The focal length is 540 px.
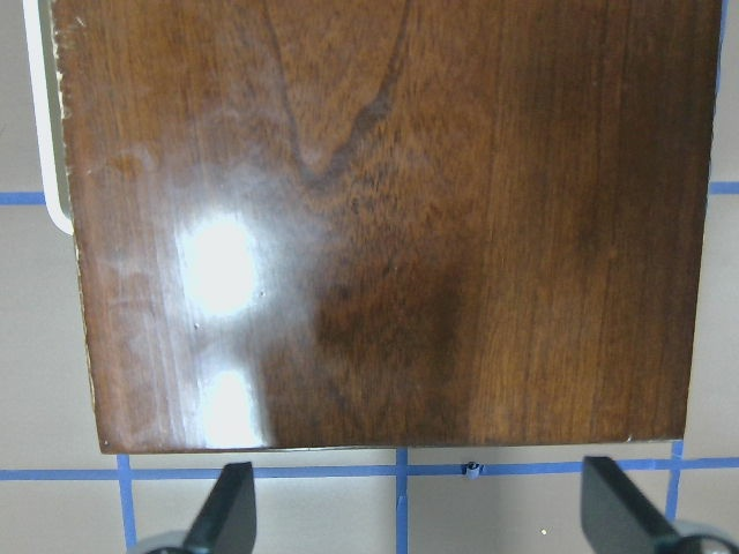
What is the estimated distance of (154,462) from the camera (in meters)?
0.47

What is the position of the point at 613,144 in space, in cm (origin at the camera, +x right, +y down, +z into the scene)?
(9.7, -5.4, 21.7)

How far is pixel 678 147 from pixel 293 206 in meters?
0.16

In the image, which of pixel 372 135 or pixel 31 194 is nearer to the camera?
pixel 372 135

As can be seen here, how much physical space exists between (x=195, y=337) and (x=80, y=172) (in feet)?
0.27

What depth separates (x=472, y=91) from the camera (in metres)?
0.21

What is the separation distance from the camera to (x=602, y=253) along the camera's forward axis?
0.23 m

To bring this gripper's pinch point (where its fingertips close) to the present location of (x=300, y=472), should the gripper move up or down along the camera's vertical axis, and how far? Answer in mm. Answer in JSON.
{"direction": "down", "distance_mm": 111}

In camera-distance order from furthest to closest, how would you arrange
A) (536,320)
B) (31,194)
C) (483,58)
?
(31,194), (536,320), (483,58)

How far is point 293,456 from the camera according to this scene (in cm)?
46.4

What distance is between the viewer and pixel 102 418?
0.765 feet

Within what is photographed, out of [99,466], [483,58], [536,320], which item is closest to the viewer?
[483,58]

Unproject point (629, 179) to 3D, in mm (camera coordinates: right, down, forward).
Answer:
(105, -41, 219)

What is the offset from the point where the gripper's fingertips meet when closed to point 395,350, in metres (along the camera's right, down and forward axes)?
(-0.003, -0.027, 0.071)

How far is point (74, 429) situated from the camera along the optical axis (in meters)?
0.46

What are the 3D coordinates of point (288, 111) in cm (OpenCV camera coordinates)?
(-3.3, -6.6, 21.2)

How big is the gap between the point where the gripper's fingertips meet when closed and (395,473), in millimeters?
328

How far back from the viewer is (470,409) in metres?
0.24

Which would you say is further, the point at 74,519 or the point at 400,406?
the point at 74,519

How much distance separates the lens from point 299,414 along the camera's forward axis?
0.23 metres

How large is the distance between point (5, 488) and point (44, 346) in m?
0.14

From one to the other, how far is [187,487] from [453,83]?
41.7cm

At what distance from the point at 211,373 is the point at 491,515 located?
345 mm

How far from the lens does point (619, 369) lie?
0.770 feet

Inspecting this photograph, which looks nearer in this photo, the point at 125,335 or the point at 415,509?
the point at 125,335

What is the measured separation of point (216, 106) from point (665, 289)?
0.20m

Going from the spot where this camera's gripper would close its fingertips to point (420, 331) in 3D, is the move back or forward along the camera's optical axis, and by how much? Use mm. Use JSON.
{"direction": "forward", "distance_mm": 70}
